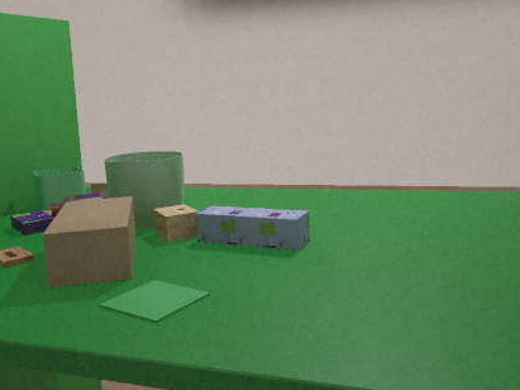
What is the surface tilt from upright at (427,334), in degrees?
Approximately 90 deg
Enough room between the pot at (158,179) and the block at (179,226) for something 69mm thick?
No
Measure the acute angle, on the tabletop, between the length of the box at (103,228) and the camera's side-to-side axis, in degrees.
Approximately 79 deg
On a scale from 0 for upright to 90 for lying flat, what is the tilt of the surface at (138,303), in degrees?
Approximately 90 deg
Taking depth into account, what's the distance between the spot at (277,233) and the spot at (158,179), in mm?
Approximately 285mm
